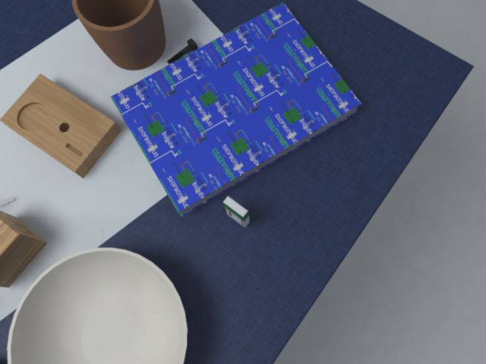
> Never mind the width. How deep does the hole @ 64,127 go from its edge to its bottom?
0.5 in
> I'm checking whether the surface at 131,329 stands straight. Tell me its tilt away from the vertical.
90 deg
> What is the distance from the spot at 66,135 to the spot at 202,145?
5.7 in
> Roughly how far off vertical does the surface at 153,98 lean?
90 deg
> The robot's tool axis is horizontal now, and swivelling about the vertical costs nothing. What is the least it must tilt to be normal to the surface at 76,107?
90 deg
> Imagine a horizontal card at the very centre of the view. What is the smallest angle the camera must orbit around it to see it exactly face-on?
17 deg
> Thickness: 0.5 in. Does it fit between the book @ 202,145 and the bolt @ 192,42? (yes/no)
no
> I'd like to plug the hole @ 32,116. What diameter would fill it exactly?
1.3 in
